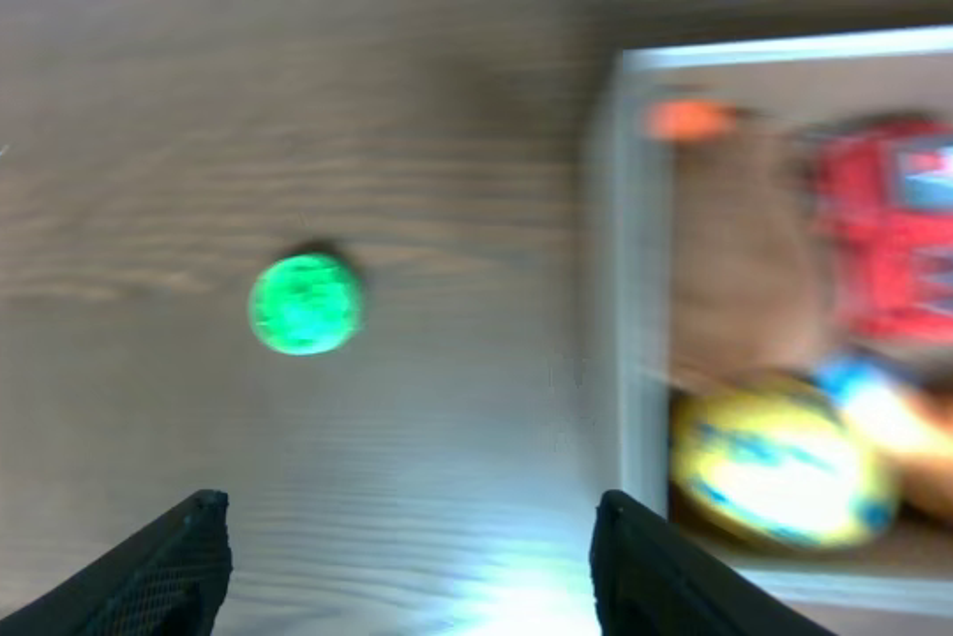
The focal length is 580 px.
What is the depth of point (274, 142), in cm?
33.1
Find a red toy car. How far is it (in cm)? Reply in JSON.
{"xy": [888, 165], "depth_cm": 23.1}
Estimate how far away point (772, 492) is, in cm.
20.4
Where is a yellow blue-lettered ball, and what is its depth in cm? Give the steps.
Location: (779, 474)
Edge pixels: (720, 525), (837, 417)
Apparent size = √((837 − 720)² + (525 − 417)²) = 159 px
Actual size ≈ 5.7 cm
Distance from the camera = focal length × actual size ÷ apparent size = 580 × 5.7 ÷ 159 = 20.8 cm
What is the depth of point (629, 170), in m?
0.212
